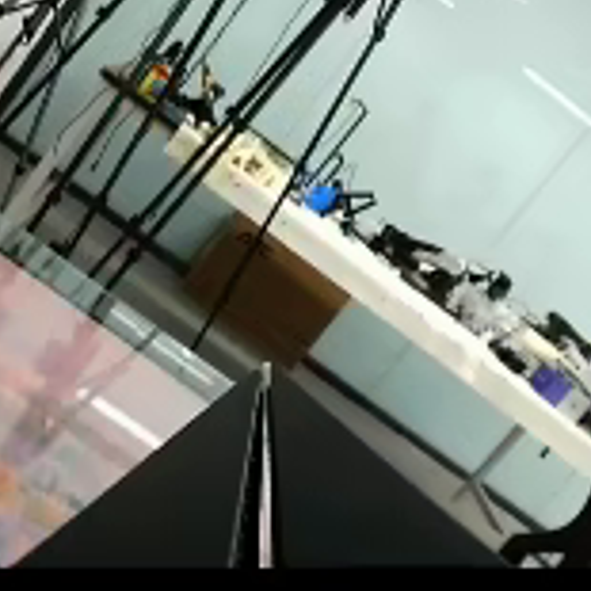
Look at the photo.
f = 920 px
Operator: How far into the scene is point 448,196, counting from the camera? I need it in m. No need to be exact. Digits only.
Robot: 3.7
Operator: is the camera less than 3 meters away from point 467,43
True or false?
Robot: false
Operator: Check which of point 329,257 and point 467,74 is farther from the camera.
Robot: point 467,74
